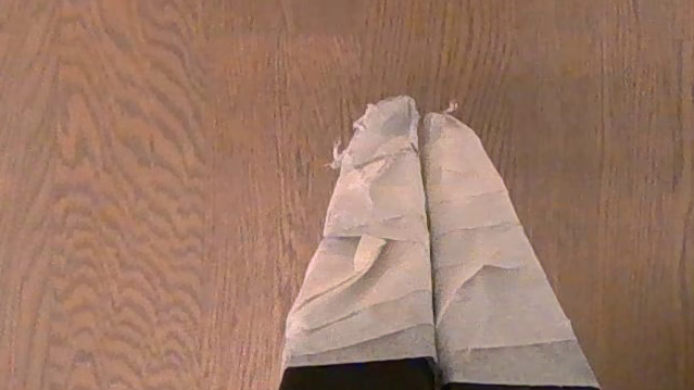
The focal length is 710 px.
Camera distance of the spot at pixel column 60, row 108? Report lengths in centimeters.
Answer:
63.0 cm
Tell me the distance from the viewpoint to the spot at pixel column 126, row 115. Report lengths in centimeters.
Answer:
62.7 cm
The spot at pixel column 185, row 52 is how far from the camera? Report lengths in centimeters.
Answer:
62.4 cm
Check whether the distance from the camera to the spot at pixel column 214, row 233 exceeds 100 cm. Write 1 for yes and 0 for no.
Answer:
0
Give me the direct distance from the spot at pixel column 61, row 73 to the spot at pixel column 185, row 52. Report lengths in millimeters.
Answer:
115 mm
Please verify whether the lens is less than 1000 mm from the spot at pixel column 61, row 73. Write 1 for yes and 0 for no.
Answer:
1
